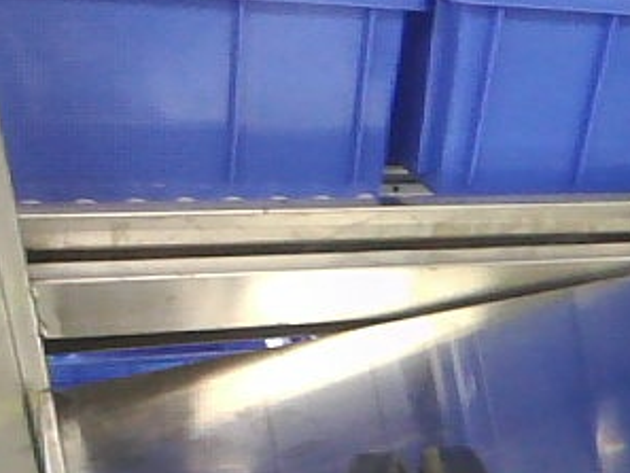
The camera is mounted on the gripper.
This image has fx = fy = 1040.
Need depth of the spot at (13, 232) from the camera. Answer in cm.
62.0
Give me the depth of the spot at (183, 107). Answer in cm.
76.9
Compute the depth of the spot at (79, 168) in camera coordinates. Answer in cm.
76.9
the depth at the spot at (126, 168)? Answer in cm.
77.8
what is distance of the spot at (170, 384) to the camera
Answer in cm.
66.1
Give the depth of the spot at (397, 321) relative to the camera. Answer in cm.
73.7
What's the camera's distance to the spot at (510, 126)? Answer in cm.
80.9
